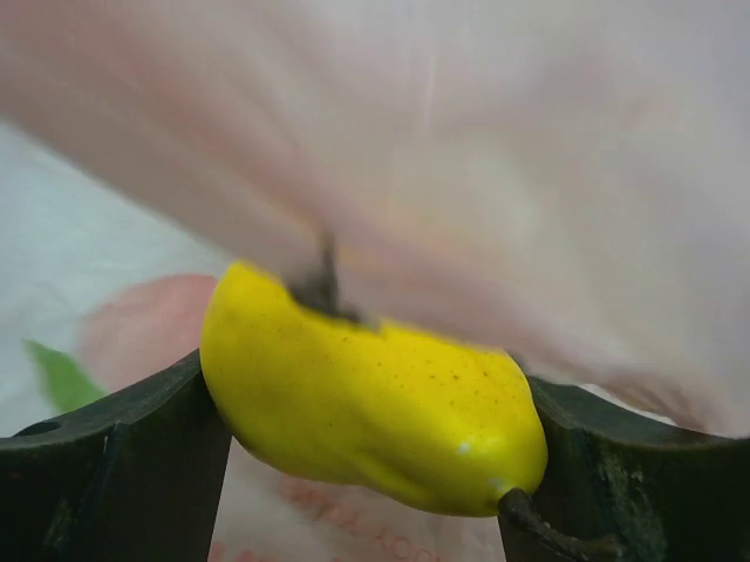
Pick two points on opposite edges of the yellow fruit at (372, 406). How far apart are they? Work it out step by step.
Real size ≈ 8.0 cm
Endpoints: (201, 346), (544, 466)
Size in the image = √((544 − 201)² + (466 − 346)²) = 363 px
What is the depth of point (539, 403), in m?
0.088
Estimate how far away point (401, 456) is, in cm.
9.0
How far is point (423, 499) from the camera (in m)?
0.091
